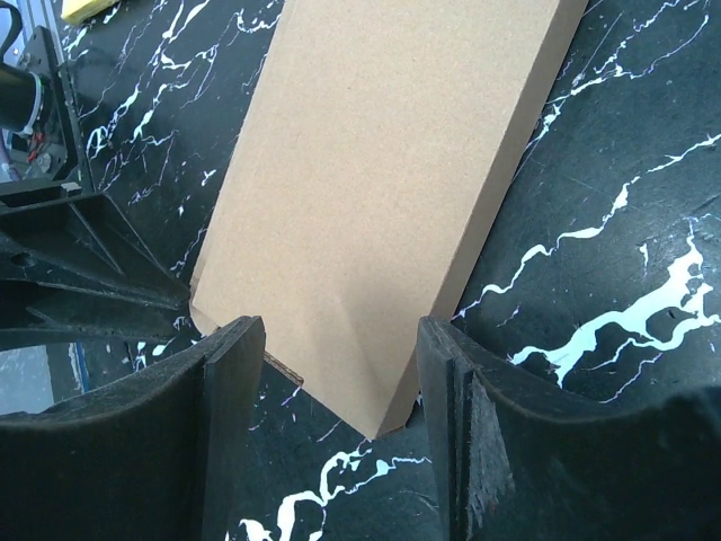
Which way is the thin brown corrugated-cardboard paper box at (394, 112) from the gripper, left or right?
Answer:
The side of the gripper that the thin brown corrugated-cardboard paper box at (394, 112) is on is the right.
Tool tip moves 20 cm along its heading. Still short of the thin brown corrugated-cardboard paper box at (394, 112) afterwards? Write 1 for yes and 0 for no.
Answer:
0
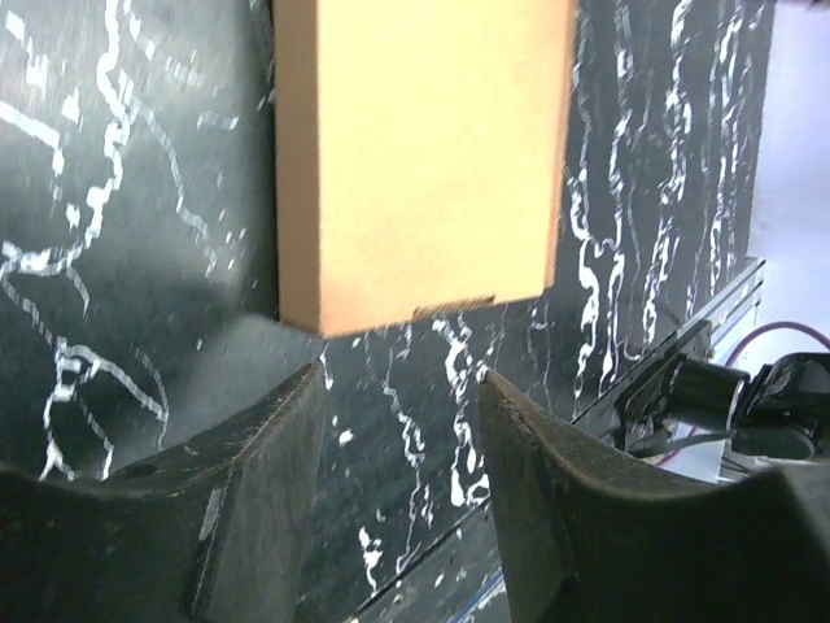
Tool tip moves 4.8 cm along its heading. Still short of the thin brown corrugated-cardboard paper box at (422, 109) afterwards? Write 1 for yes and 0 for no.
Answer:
1
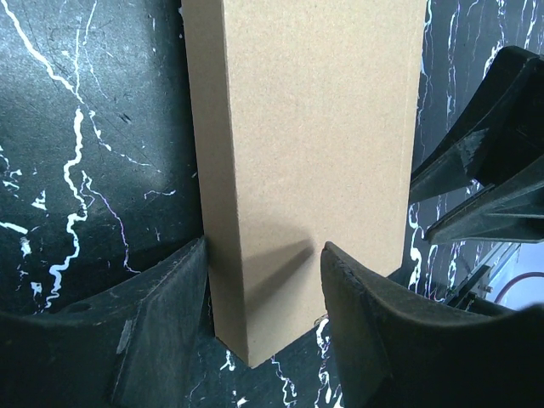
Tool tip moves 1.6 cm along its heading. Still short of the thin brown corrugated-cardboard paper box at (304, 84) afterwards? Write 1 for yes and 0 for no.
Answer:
1
